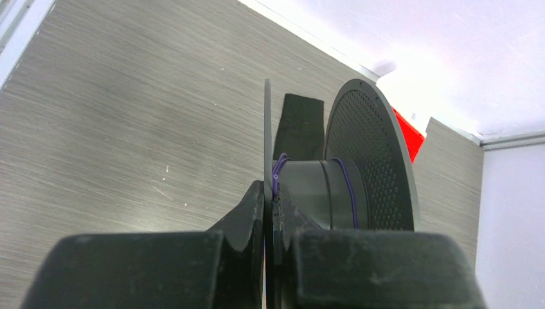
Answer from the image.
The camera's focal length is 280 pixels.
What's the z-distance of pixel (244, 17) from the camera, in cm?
About 56.6 cm.
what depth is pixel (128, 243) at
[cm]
About 3.3 cm.
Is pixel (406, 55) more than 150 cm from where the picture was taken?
Nope.
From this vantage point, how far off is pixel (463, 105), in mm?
About 746 mm.
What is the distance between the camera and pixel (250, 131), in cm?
About 53.9 cm.
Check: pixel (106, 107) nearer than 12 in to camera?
Nope.
